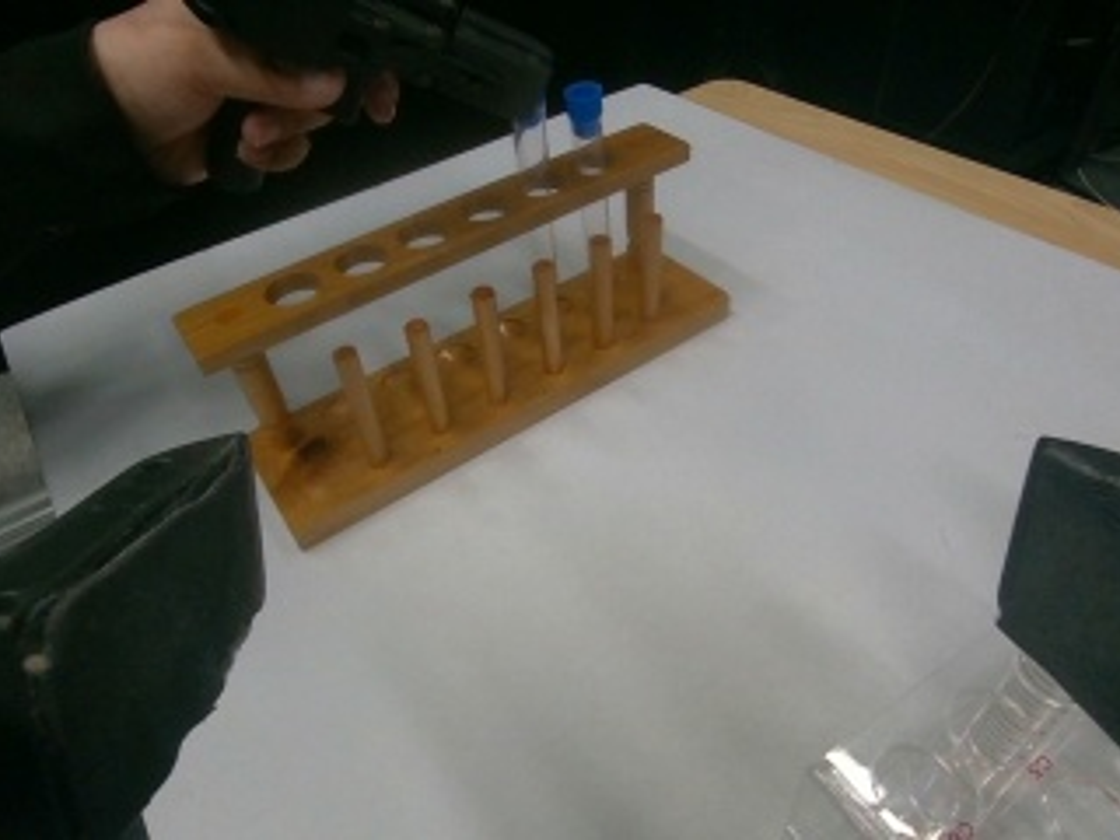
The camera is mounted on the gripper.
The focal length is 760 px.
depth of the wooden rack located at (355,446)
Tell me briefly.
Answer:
The wooden rack located at (355,446) appears at a camera distance of 33 centimeters.
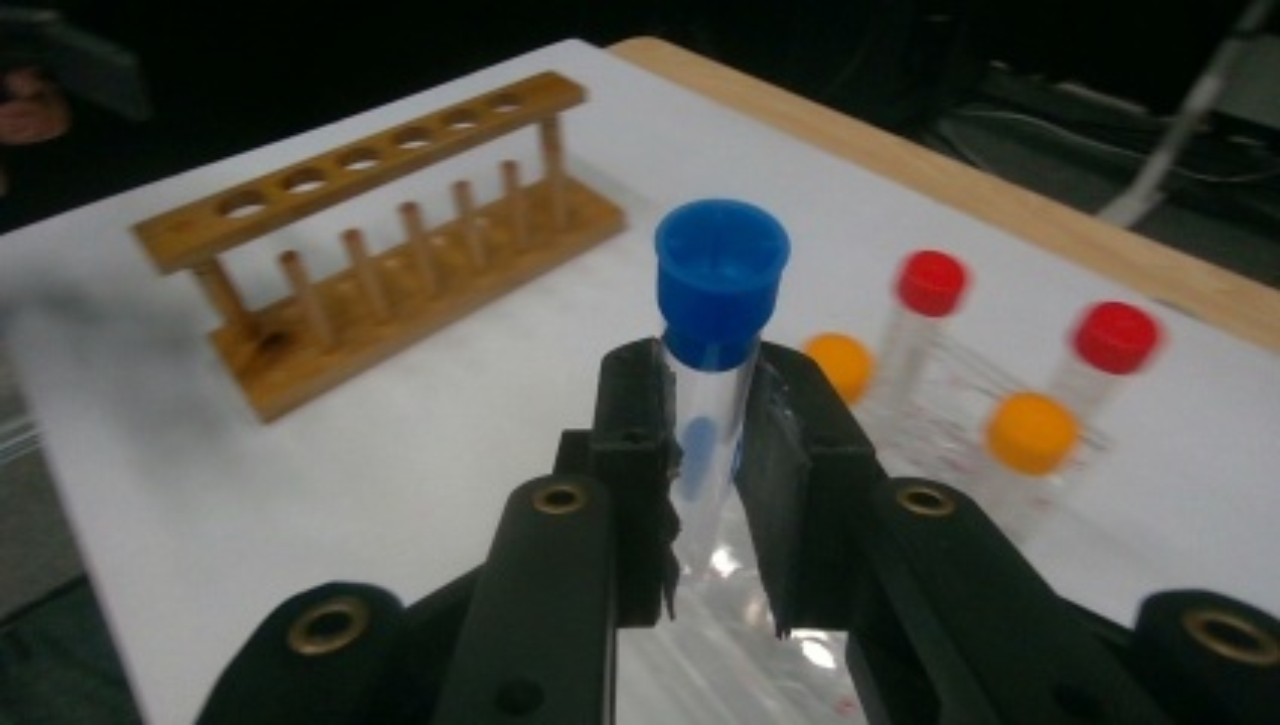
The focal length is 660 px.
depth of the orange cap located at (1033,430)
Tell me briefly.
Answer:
The orange cap located at (1033,430) appears at a camera distance of 17 centimeters.
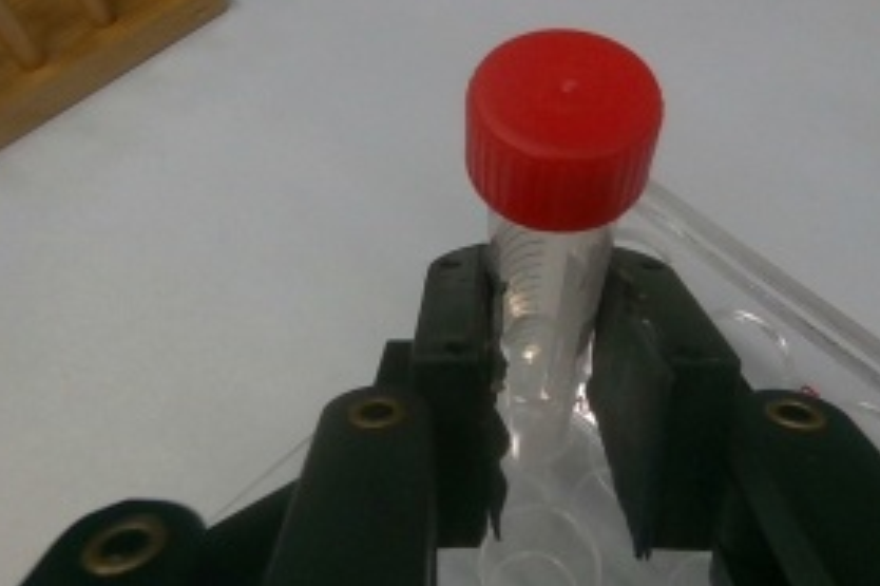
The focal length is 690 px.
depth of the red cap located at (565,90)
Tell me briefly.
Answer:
The red cap located at (565,90) appears at a camera distance of 6 centimeters.
